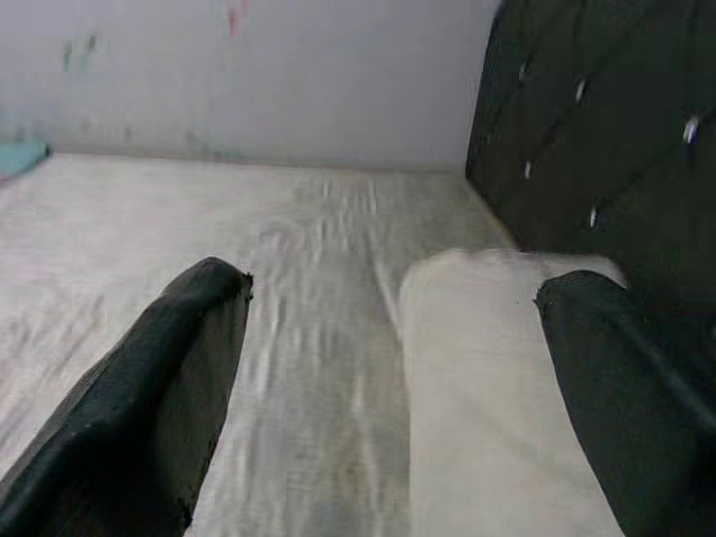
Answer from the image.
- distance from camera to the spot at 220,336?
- About 8.3 centimeters.
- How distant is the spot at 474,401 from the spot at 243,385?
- About 32.2 centimeters.
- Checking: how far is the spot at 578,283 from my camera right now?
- About 9.3 centimeters.
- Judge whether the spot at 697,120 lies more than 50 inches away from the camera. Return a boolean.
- False
